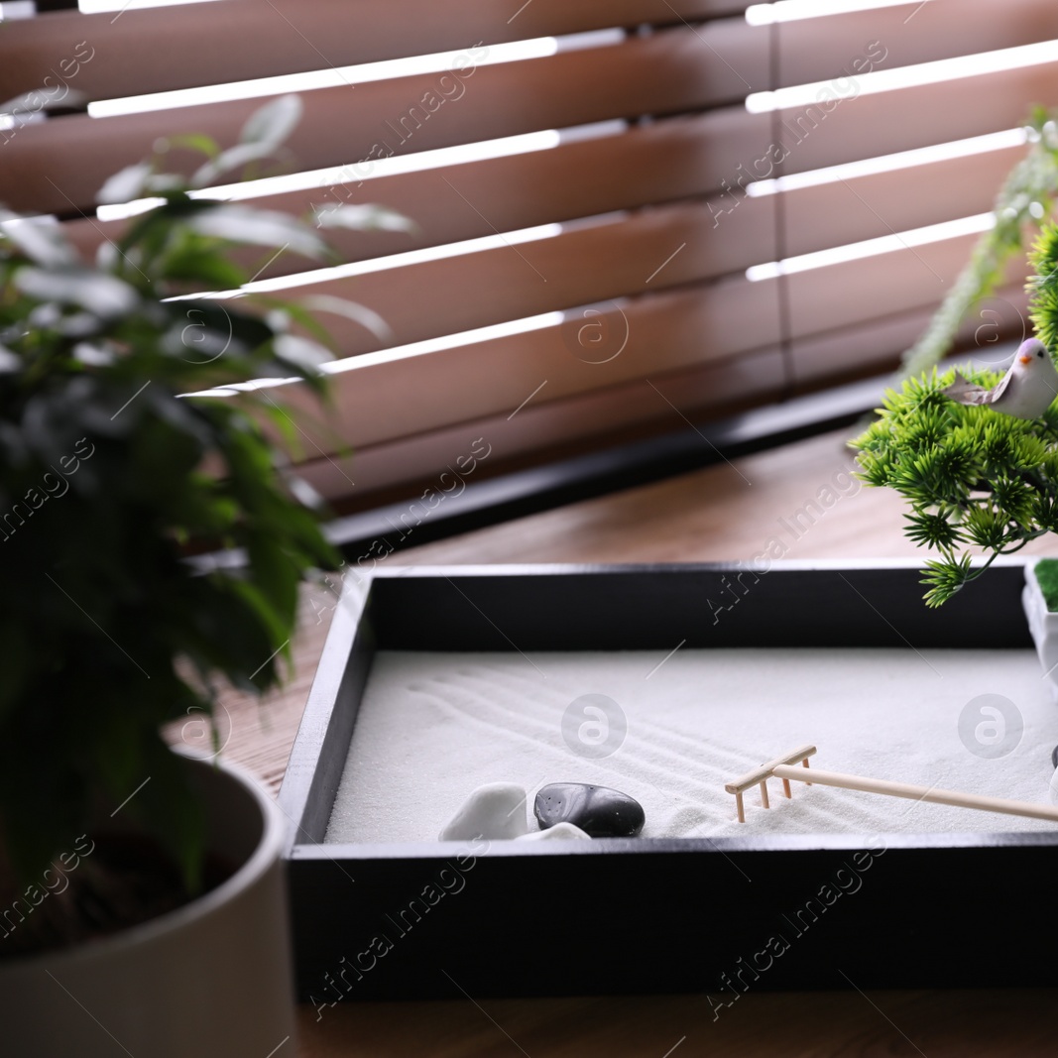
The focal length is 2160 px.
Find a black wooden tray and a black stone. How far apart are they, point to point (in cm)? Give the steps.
Black wooden tray: pixel (881, 880), depth ≈ 70.9 cm
Black stone: pixel (589, 809), depth ≈ 76.6 cm
Offset in the image plane ≈ 10.2 cm
Depth offset = 76.6 − 70.9 = 5.7 cm
Straight-line distance = √(offset in the image plane² + depth offset²) = √(10.2² + 5.7²) = 11.7 cm
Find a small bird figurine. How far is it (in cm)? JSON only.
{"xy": [1015, 384], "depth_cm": 78.0}
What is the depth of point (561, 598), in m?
0.882
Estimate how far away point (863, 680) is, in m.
0.871
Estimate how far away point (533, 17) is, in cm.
103.9
